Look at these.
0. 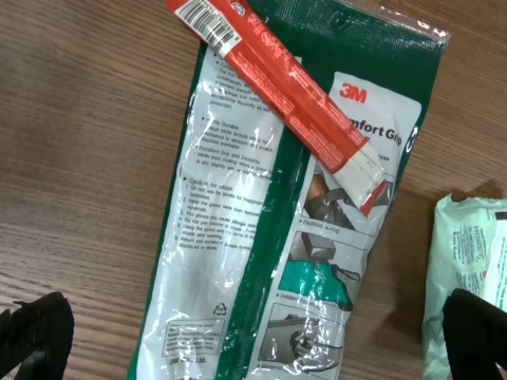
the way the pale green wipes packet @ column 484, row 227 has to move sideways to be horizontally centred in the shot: left.
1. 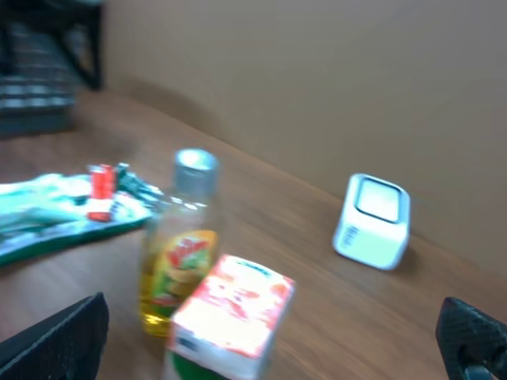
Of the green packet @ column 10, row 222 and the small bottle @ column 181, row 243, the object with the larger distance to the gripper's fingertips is the green packet.
